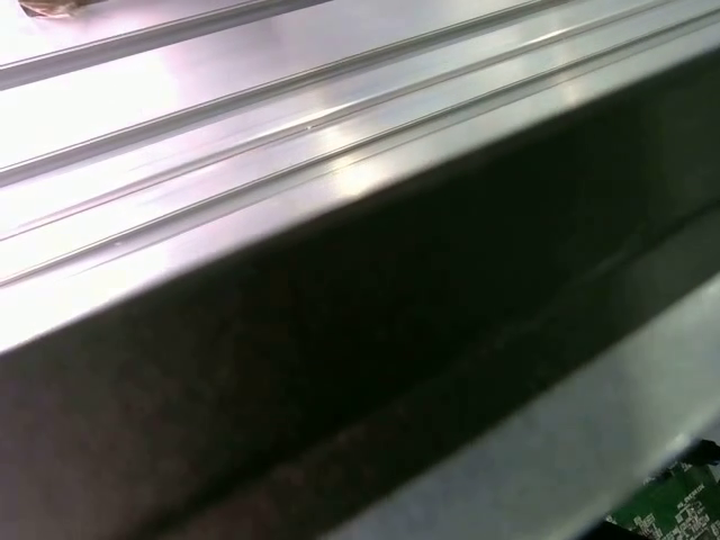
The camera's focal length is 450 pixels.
camera depth of the surface at column 239, row 39 - 192 mm.
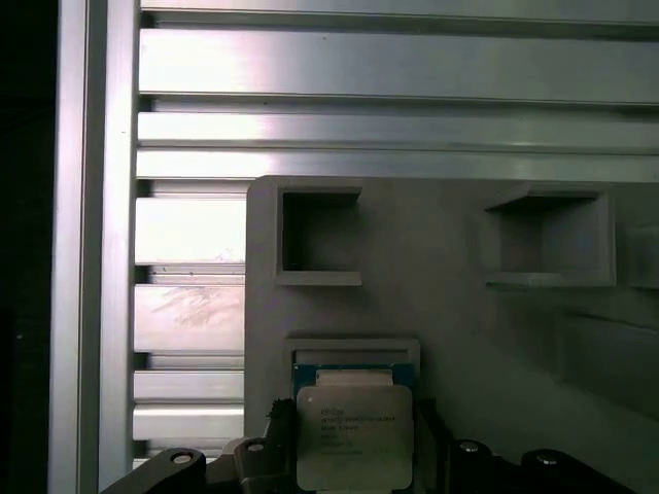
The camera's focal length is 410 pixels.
camera depth of the surface at column 587, row 113 - 195 mm.
